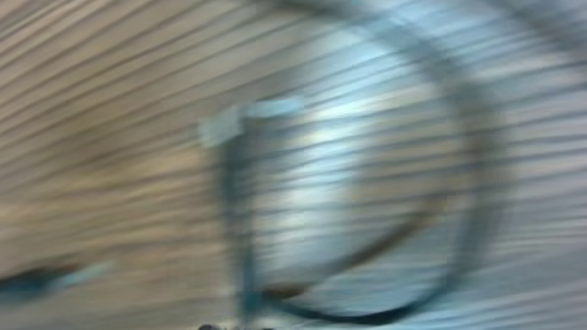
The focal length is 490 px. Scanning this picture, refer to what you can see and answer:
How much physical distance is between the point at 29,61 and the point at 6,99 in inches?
0.94

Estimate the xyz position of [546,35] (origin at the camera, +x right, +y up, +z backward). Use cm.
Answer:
(9.1, 4.7, -18.4)

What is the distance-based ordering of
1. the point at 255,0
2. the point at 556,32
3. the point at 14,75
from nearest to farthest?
the point at 556,32 → the point at 255,0 → the point at 14,75

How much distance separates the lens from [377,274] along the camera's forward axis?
0.681 feet

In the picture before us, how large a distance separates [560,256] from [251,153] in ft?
0.422

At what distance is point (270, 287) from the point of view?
0.218 m

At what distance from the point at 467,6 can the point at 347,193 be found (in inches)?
3.33

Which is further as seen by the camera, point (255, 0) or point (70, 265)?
point (70, 265)

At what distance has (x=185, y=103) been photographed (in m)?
0.215

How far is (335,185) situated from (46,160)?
0.145 m

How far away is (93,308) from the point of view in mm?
240

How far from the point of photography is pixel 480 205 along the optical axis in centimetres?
19.6

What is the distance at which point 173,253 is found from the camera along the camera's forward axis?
22.6cm

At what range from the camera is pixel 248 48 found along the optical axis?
8.12 inches

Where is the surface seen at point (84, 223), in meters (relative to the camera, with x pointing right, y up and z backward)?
(-0.106, -0.029, -0.234)

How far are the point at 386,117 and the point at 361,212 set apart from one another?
41mm

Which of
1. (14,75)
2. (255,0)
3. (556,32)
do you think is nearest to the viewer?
(556,32)

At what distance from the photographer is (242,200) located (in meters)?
0.216

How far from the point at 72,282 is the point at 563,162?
0.230 m

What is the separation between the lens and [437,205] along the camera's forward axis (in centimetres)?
19.9

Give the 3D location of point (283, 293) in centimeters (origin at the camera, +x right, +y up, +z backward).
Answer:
(-0.5, -5.8, -21.7)

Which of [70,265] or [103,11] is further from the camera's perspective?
[70,265]
